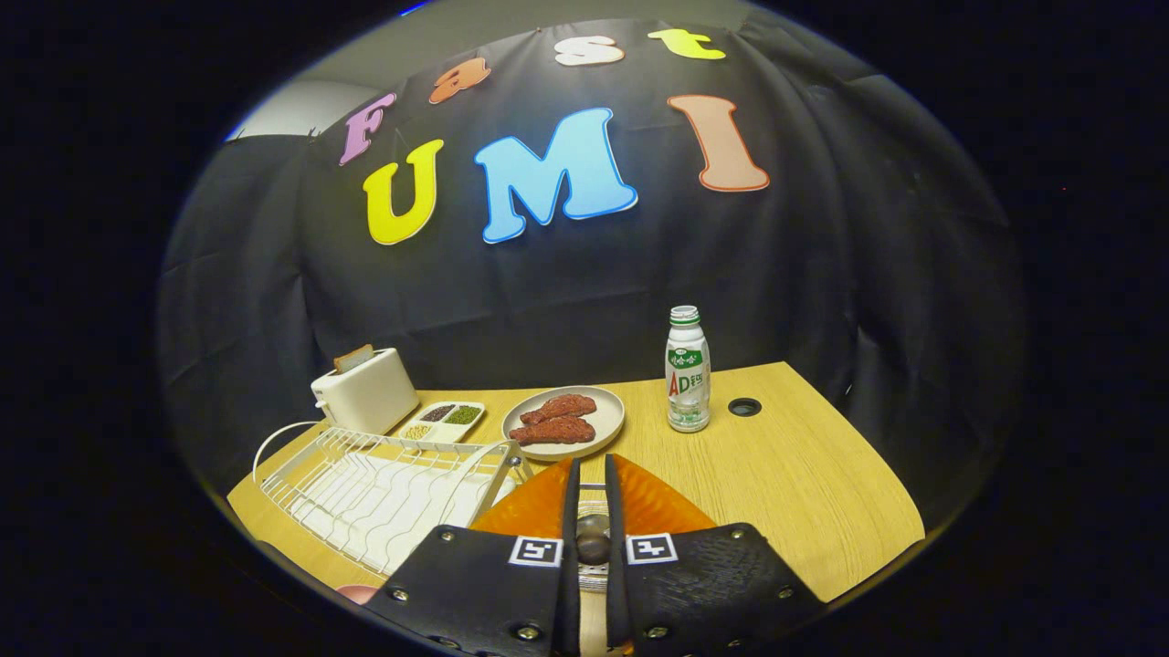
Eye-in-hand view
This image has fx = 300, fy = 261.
Which is nearer to the camera, would you say: the light wood-grain table at pixel (785, 484) or the orange plate at pixel (650, 505)? Tell me briefly.
=> The orange plate, it seems.
Could you tell me the width of the small white plastic bottle at pixel (686, 370) (metres)? Tell me briefly.
=> It's about 0.058 m across.
I need the actual distance from the small white plastic bottle at pixel (686, 370) to the light wood-grain table at pixel (785, 484), not the on-screen one. (Unit: metres) Tell me briefly.
=> It's about 0.209 m.
From the camera, how far is the boxy white toaster at pixel (366, 391) (metres)? Tell me briefly.
=> Around 0.453 m.
Guess how far the small white plastic bottle at pixel (686, 370) is from the lens. (Unit: metres) Tell me briefly.
=> Somewhere near 0.362 m.
